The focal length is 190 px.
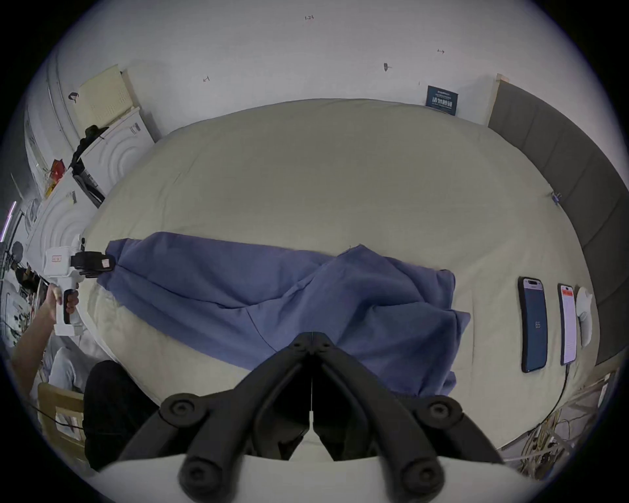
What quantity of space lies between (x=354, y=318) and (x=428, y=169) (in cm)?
32.9

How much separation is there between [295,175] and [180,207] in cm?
25.6

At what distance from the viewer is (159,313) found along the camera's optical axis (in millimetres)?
198

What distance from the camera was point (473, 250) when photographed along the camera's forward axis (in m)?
0.207

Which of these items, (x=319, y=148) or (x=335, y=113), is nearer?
(x=319, y=148)

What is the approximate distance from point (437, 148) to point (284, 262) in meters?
0.463

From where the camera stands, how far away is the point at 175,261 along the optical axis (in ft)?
0.759

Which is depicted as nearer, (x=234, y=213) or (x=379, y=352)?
(x=379, y=352)

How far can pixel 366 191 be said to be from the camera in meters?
0.284

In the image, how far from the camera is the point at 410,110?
0.562 metres

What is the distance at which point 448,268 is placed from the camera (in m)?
0.201

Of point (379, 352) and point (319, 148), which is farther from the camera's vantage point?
point (319, 148)

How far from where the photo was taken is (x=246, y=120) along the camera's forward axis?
2.029 feet

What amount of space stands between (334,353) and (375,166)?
0.336m

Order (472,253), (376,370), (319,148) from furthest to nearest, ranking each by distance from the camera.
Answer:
(319,148), (472,253), (376,370)

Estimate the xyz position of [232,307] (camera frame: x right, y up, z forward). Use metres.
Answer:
(-0.098, -0.066, 0.201)

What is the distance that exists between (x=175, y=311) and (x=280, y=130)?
52.8cm

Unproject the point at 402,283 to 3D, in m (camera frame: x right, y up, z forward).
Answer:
(0.092, -0.033, 0.180)

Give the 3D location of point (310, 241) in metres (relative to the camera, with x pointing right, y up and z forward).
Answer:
(-0.005, 0.014, 0.242)

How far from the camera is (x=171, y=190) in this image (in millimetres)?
376

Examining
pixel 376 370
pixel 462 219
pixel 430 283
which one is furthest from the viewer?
pixel 462 219

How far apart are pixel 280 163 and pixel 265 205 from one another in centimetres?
12.9

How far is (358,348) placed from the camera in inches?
6.16
